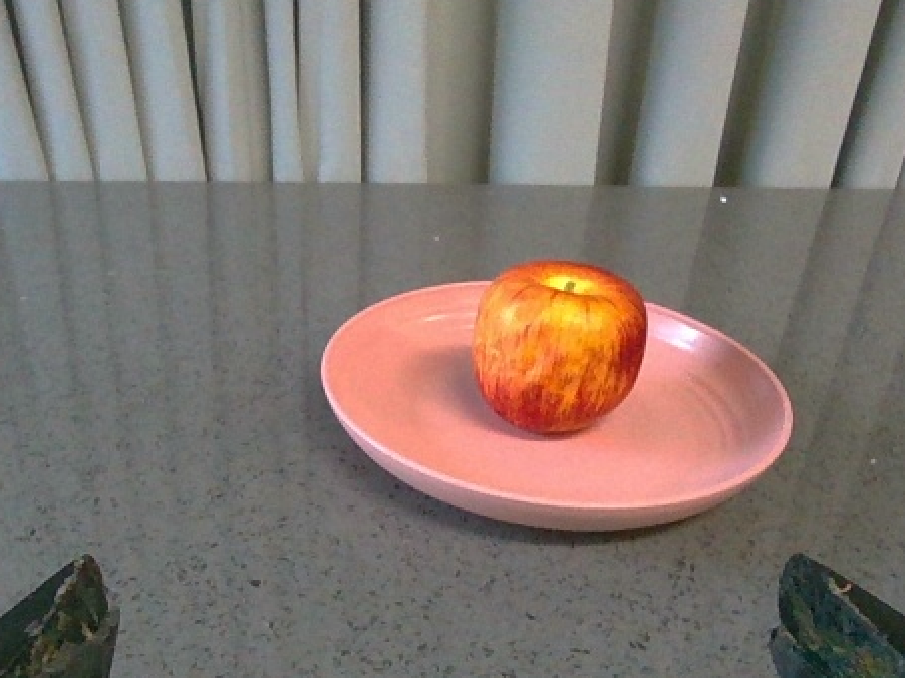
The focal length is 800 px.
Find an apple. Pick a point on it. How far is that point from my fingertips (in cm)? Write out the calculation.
Where the fingertips would meet: at (426, 567), depth ≈ 10.2 cm
Apple: at (560, 327), depth ≈ 30.1 cm
Forward = object depth - fingertip depth = 30.1 - 10.2 = 19.9 cm
Right of the fingertips ≈ 6.8 cm
Down from the fingertips ≈ -4.8 cm
Straight-line distance = sqrt(forward^2 + right^2 + down^2) = sqrt(19.9^2 + 6.8^2 + (-4.8)^2) = 21.6 cm
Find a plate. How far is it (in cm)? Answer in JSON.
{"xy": [703, 422], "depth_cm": 34.2}
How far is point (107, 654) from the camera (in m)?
0.098
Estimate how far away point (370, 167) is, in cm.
71.8
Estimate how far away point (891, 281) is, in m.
0.524
